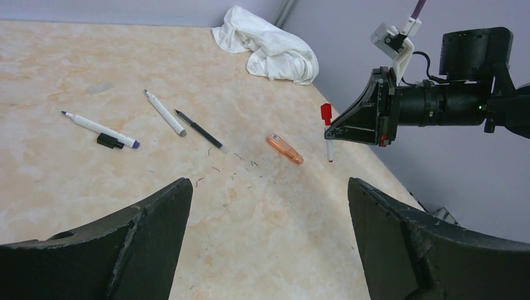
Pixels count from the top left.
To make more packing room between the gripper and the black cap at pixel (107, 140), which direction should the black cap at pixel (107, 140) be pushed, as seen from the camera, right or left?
left
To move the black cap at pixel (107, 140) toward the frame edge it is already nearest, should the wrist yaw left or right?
right
